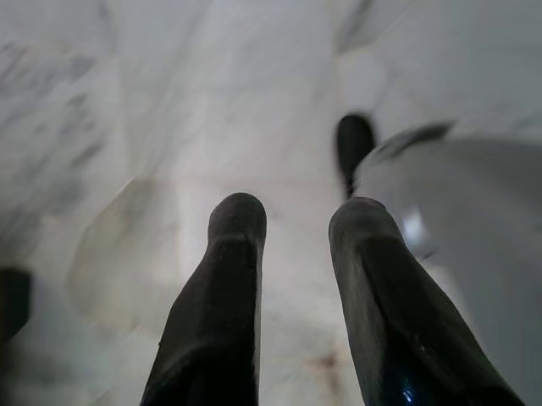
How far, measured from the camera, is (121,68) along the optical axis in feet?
1.990

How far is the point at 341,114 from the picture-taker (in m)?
0.574

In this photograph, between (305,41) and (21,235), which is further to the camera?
(21,235)

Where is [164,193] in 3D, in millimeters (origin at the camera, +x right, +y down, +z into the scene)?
(-205, -20, 646)

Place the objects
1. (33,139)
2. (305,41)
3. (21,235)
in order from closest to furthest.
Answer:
(305,41)
(33,139)
(21,235)

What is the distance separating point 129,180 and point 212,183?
0.547 ft

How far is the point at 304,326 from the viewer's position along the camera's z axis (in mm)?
642

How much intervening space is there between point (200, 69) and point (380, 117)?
1.029 ft

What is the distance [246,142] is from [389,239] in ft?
1.792

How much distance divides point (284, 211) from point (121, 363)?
0.565 meters

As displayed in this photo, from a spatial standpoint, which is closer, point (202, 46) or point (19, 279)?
point (202, 46)

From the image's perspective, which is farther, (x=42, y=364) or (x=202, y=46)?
(x=42, y=364)

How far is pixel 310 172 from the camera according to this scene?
59.7 centimetres

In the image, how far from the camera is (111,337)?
2.647 ft

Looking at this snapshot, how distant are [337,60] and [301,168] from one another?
0.185m

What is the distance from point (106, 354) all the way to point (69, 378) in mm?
127

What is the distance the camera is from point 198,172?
24.68 inches

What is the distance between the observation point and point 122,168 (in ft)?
2.143

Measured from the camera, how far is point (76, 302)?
807 millimetres

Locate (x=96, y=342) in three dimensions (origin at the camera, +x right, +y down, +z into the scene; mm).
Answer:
(-423, 331, 818)

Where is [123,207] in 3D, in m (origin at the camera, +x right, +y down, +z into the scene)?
(-0.299, 0.007, 0.681)

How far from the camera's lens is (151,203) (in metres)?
0.658

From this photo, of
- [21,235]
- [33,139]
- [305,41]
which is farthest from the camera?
[21,235]
